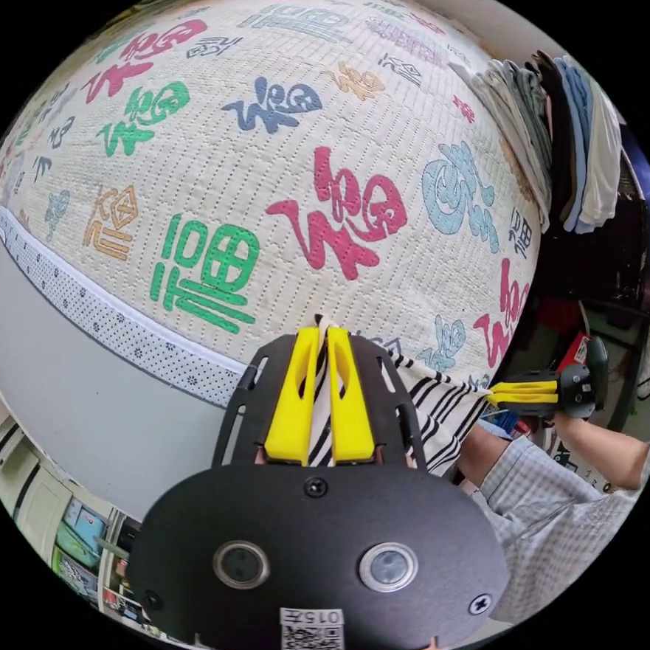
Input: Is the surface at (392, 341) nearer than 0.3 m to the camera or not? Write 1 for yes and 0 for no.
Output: 1
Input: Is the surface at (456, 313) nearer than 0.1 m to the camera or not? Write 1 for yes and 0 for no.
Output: 0
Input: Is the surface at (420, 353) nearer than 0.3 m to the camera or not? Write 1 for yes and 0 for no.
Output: 1
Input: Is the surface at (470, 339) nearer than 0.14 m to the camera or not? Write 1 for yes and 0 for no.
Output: 0
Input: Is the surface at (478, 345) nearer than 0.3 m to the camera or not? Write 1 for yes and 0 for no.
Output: 1
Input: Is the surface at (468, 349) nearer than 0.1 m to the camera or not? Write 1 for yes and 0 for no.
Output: 0
